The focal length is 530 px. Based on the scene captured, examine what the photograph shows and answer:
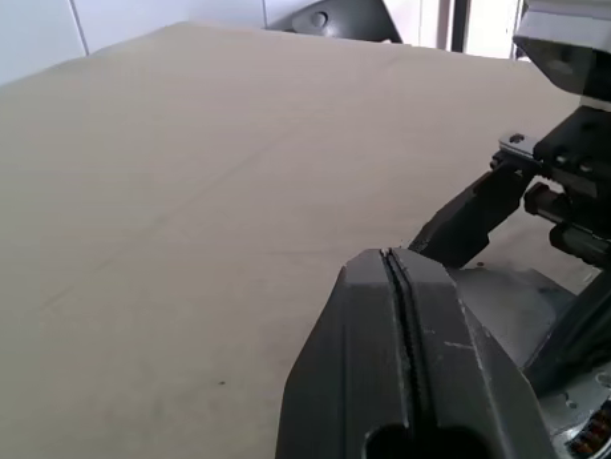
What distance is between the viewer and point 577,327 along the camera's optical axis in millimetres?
155

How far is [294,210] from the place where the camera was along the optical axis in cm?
34.0

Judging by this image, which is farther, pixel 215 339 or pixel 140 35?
pixel 140 35

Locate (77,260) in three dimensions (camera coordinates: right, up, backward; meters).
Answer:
(-0.132, -0.018, -0.313)

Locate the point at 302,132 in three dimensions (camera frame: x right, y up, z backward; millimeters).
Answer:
(-2, 81, -442)

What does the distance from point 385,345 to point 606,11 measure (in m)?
0.125

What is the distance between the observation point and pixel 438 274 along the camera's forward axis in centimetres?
8.2

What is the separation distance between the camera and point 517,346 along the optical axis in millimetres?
163

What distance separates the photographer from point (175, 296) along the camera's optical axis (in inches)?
10.95

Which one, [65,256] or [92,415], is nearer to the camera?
[92,415]

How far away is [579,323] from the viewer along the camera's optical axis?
0.509 ft

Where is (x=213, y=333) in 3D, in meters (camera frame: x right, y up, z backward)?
(-0.044, -0.049, -0.254)

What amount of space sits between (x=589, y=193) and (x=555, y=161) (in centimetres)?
1.7

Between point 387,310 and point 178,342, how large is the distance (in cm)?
19.5

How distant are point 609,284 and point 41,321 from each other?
0.258 m

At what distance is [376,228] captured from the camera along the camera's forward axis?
0.318 metres

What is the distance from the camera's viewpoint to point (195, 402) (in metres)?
0.221

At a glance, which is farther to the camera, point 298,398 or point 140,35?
point 140,35

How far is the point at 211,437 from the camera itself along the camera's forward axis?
207 millimetres

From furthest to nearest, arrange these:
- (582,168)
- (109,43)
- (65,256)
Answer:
(109,43)
(65,256)
(582,168)

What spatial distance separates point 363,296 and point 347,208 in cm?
26.3

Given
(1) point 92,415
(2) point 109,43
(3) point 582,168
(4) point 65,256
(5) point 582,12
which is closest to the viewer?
(5) point 582,12

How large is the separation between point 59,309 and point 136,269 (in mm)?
43
